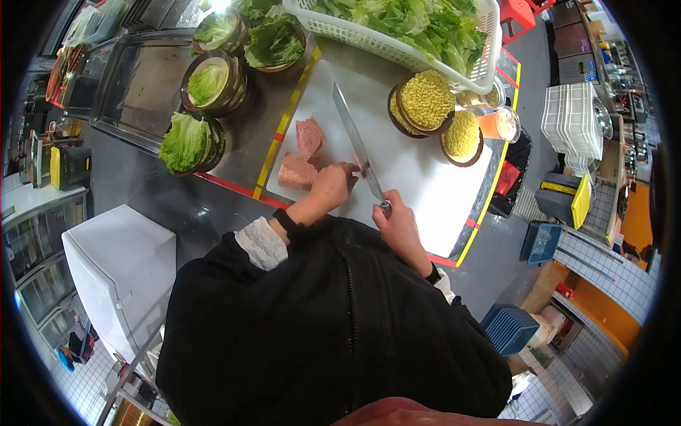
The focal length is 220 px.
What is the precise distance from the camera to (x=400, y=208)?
1.197ft

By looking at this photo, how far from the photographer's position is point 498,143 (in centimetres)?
51.8

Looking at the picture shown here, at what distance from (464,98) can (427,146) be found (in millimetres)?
188

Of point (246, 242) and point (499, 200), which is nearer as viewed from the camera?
point (246, 242)

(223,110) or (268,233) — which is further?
(223,110)

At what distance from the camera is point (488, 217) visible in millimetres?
1516

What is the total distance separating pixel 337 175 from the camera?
401mm

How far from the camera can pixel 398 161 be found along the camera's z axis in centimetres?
51.3

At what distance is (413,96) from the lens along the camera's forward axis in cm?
37.3

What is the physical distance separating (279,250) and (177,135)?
34.6 cm

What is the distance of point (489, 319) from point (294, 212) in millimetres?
2359

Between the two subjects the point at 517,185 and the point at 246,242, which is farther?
the point at 517,185

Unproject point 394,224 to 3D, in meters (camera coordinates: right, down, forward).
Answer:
(0.100, 0.041, 0.360)

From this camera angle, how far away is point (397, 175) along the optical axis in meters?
0.522

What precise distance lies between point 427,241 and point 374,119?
1.154 ft

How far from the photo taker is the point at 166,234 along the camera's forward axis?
3.907ft

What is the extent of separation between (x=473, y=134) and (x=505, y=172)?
0.656 m

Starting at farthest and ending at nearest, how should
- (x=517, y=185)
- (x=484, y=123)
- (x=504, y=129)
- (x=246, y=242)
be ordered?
(x=517, y=185) > (x=484, y=123) > (x=504, y=129) > (x=246, y=242)

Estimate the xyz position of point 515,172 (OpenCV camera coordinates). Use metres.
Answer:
(0.874, -0.137, 0.779)

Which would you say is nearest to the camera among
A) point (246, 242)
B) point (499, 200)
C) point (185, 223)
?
point (246, 242)

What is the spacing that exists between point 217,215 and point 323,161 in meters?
1.177

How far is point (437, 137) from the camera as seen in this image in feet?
1.625

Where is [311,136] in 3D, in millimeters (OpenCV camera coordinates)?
(-47, -127, 418)
